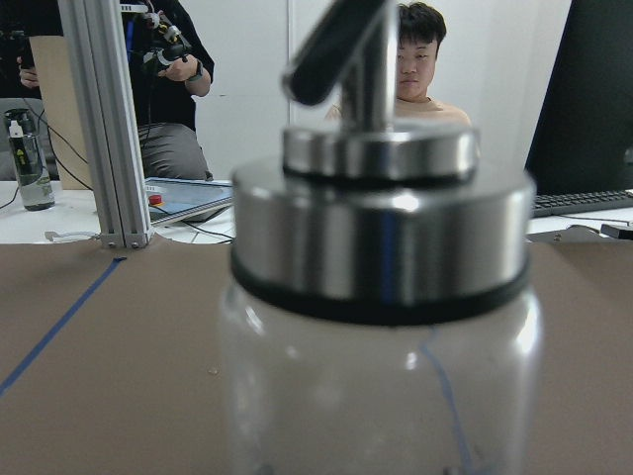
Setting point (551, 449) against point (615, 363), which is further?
point (615, 363)

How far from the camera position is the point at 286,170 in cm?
36.5

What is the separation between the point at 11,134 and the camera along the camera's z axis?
40.94 inches

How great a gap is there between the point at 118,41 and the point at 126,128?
10.3cm

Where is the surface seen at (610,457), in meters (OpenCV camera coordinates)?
(0.211, 0.160, 0.327)

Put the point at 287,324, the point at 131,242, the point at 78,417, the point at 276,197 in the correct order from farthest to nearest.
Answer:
the point at 131,242 > the point at 78,417 > the point at 276,197 > the point at 287,324

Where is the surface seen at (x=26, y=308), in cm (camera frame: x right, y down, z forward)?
(-33.0, 8.2, 51.6)

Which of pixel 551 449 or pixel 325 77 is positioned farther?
pixel 551 449

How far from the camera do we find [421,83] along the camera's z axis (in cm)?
144.2

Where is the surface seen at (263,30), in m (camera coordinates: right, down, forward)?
(-0.271, -1.030, 2.289)

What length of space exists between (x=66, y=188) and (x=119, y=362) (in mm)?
1011

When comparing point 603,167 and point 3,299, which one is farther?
point 603,167

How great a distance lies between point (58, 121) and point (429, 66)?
1.080 metres

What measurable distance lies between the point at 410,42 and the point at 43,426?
1.354 meters

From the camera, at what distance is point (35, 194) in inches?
43.69

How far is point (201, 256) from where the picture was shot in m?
0.634

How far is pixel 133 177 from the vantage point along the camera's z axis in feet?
2.010

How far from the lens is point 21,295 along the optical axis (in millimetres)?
541

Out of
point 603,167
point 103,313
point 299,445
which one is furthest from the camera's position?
point 603,167

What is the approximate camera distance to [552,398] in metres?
0.382

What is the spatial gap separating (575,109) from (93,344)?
0.732m

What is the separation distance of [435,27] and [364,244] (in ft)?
4.294

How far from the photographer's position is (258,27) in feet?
7.492
